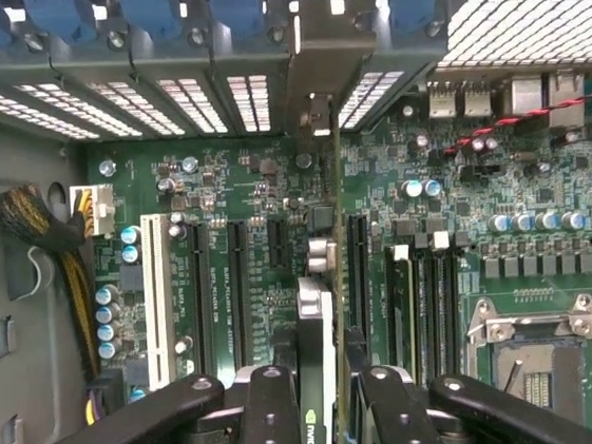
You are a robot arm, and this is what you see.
Input: Locate the motherboard with one point.
Output: (x=247, y=214)
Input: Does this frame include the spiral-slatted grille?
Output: Nope.
Input: Checking: how far is the vent grille seen at (x=551, y=12) from my camera right now?
Output: Depth: 0.132 m.
